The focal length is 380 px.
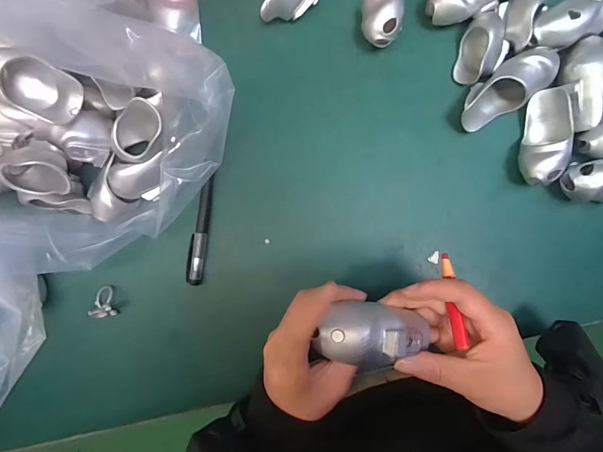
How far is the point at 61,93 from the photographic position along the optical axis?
287 millimetres

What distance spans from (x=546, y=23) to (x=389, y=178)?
0.18 meters

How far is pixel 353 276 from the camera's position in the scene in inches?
13.11

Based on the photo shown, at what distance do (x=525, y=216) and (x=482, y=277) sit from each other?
6.7 centimetres

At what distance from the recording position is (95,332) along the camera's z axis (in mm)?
340

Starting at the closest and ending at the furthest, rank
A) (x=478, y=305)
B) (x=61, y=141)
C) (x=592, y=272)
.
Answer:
(x=478, y=305)
(x=61, y=141)
(x=592, y=272)

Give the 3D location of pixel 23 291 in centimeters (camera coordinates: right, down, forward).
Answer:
(-21.0, 5.0, 30.6)

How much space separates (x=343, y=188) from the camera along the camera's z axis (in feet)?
1.10

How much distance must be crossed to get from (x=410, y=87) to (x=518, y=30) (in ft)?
0.32

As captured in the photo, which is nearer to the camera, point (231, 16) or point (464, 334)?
point (464, 334)

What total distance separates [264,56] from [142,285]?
227 millimetres

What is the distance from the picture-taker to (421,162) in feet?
1.08

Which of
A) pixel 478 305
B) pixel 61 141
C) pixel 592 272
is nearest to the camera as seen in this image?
pixel 478 305

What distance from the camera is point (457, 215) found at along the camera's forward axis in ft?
1.07

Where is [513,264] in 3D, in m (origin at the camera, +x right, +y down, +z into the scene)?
(0.190, 0.035, 0.327)

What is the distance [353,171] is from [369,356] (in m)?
0.17

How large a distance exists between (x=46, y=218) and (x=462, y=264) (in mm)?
342

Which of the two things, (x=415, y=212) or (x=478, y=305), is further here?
(x=415, y=212)

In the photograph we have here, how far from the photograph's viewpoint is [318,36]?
0.34m

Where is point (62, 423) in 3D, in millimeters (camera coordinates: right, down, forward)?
(-193, 161, 324)

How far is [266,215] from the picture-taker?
339 mm

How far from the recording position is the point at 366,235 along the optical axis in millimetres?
333

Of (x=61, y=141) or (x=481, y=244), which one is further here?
(x=481, y=244)
